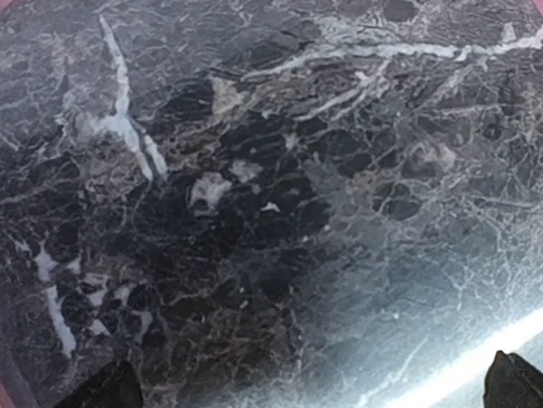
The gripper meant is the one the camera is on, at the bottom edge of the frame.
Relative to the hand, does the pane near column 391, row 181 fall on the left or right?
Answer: Looks like right.
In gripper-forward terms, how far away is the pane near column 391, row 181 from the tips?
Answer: It's 0.086 m.
